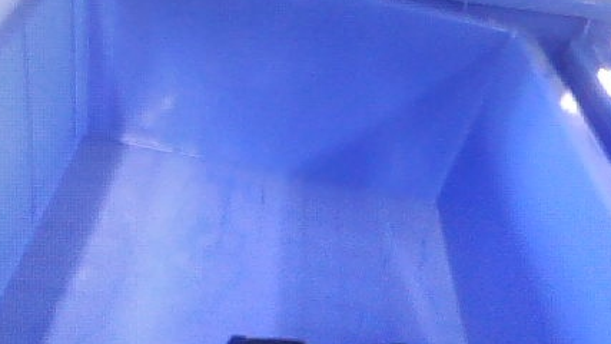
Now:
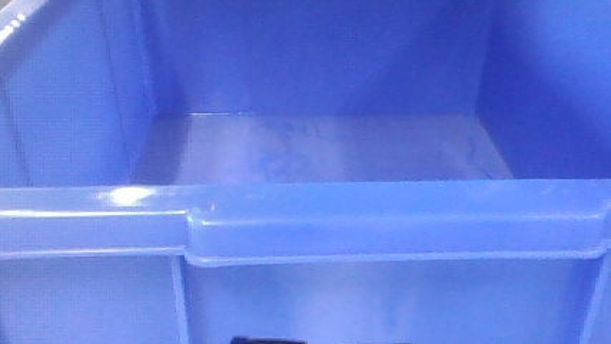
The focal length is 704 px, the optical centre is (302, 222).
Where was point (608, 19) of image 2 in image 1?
[597, 230]
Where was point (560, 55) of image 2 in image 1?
[536, 220]
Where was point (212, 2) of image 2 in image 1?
[172, 31]
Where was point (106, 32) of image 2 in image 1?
[30, 76]
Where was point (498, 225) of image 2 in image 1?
out of view
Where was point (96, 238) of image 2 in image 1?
out of view
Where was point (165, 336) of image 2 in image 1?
out of view
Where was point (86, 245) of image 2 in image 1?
out of view
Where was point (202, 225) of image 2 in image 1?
out of view
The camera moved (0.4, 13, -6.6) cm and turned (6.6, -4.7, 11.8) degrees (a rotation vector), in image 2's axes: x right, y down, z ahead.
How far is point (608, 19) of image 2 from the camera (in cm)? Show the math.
In image 1: (597, 230)
Lens distortion: small
Corrected for the turn = (597, 230) rotated by (-6.6, 4.7, -11.8) degrees = (672, 243)
Shift in y = 243 − 19 = 224 px
Pixels from centre = 243 − 222 = 21 px
Depth = (focal length × move down − pixels from centre × move ahead) ÷ shift = (704 × 13 − 21 × (-6.6)) ÷ 224 = (9152 − (-138.6)) ÷ 224 = 9290.6 ÷ 224 = 41.5 cm
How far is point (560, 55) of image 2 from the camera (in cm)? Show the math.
In image 1: (536, 220)
Lens distortion: small
Corrected for the turn = (536, 220) rotated by (-6.6, 4.7, -11.8) degrees = (605, 246)
Shift in y = 246 − 55 = 191 px
Pixels from centre = 246 − 222 = 24 px
Depth = (focal length × move down − pixels from centre × move ahead) ÷ shift = (704 × 13 − 24 × (-6.6)) ÷ 191 = (9152 − (-158.4)) ÷ 191 = 9310.4 ÷ 191 = 48.7 cm
